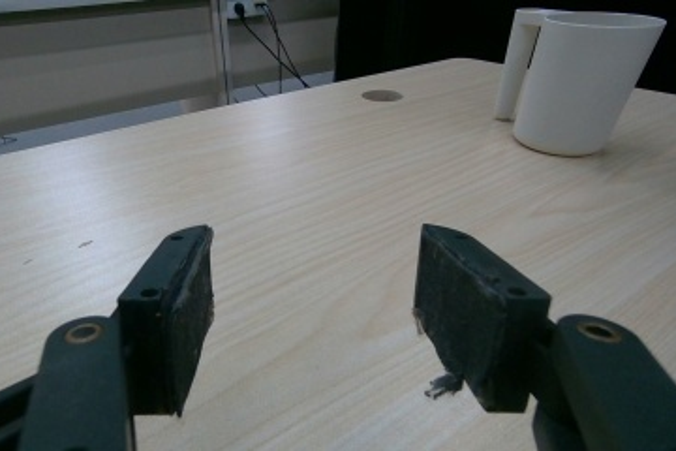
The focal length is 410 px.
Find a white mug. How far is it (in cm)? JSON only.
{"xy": [592, 47], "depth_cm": 28.3}
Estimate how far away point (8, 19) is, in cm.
118.2
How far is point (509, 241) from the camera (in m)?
0.239
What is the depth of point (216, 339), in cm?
18.5
